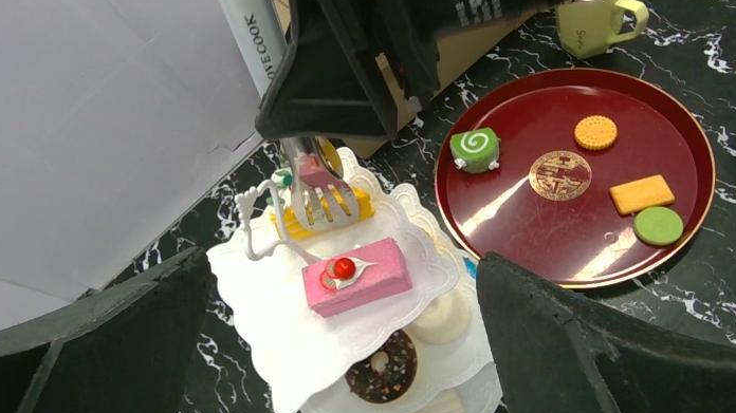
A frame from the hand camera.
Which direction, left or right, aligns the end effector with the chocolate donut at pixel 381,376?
Going by the photo, right.
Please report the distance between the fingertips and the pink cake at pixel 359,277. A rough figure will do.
14 centimeters, roughly.
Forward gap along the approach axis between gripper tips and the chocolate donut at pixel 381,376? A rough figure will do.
Close to 5 centimeters.
